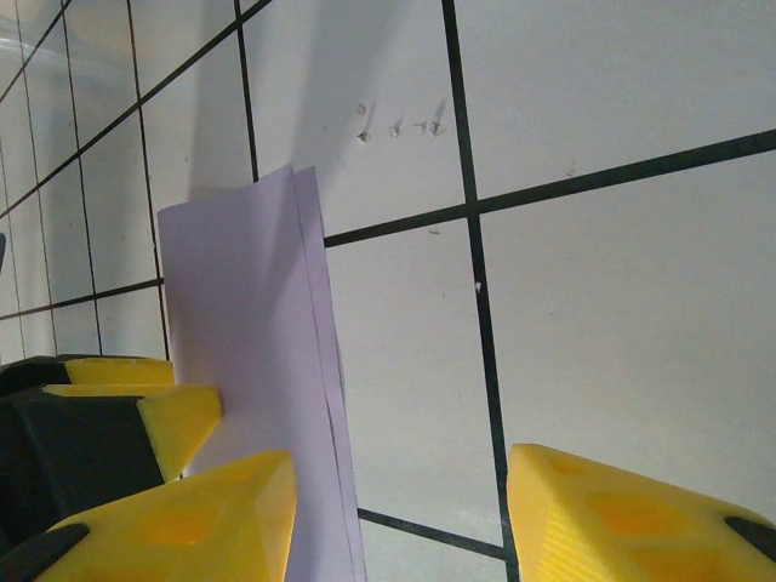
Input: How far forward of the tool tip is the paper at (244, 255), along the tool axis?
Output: Still 12.8 centimeters.
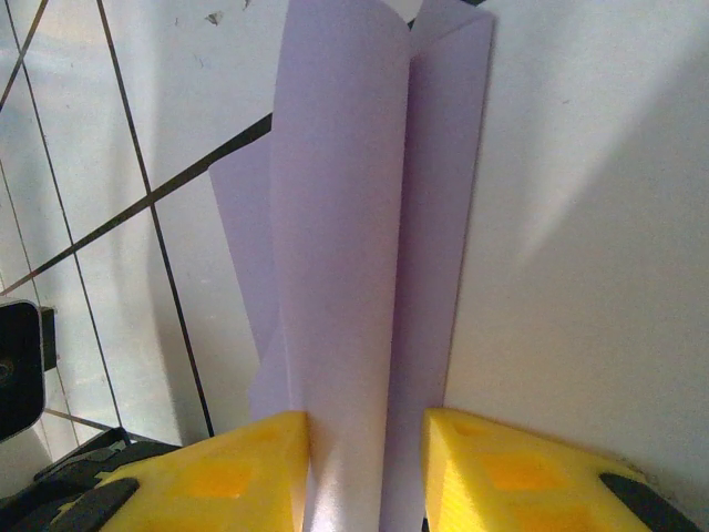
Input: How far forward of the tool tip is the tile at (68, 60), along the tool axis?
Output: Still 13.4 centimeters.
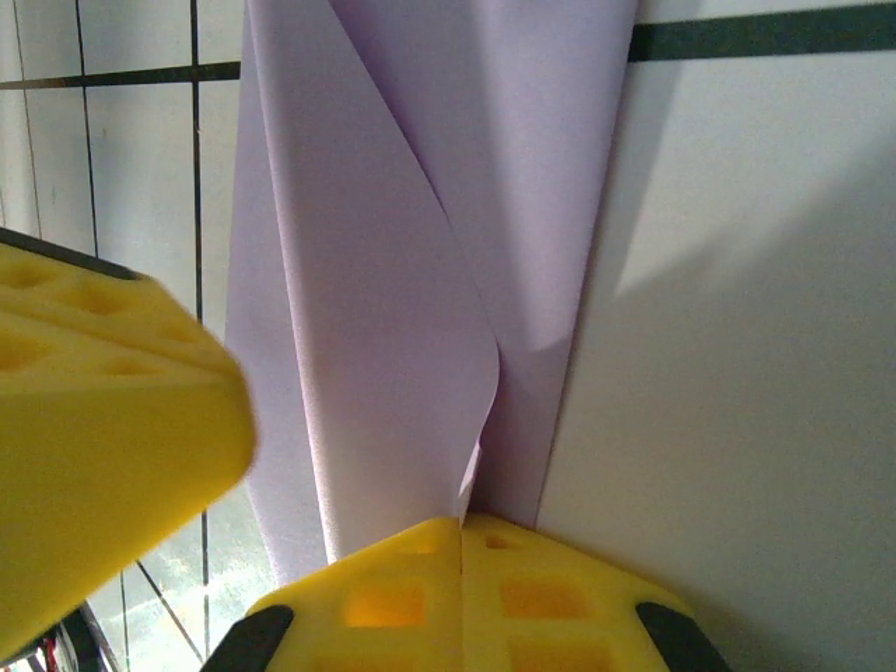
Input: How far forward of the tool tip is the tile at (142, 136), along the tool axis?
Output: Still 11.5 centimeters.
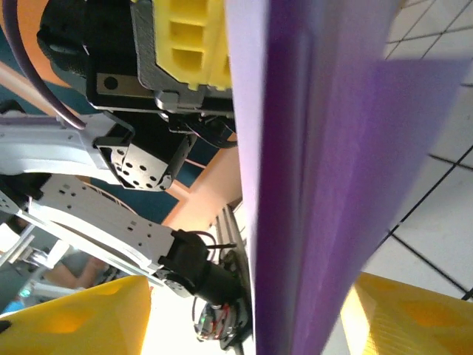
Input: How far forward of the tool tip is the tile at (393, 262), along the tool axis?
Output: Still 16.5 centimeters.
